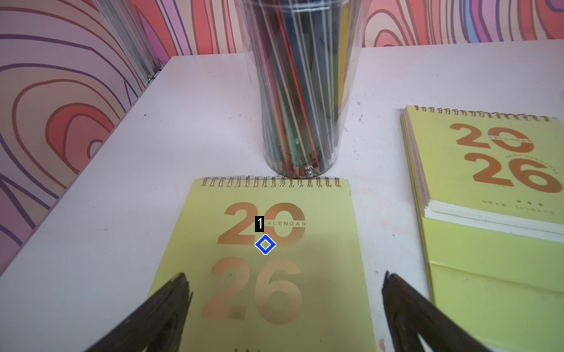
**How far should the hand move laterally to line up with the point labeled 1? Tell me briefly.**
Maybe 1.2 cm to the left.

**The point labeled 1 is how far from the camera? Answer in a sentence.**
That's 14.9 cm.

